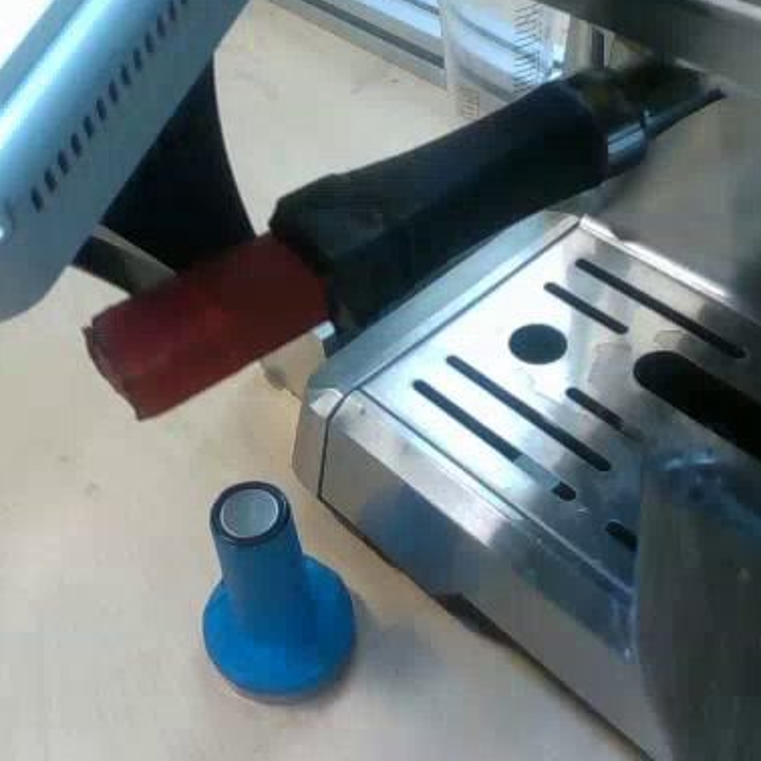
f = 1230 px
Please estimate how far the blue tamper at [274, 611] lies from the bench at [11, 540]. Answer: 126 millimeters.
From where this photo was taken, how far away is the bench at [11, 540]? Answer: 465 millimeters.
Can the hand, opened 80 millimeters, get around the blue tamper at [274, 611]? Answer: Yes.
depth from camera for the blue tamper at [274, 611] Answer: 382 millimeters.
